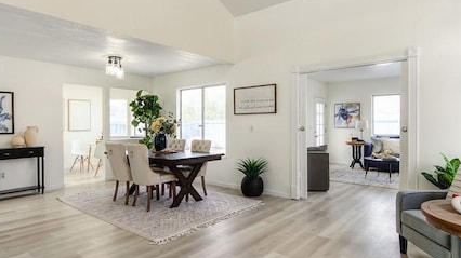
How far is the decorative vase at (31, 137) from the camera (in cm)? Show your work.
Endpoints: (30, 125), (30, 146)
Real span ≈ 37.1 cm
Span in pixels = 146 − 125 = 21 px
Focal length ≈ 280 px
Distance = focal length × real span ÷ span in pixels = 280 × 37.1 ÷ 21 = 494.7 cm
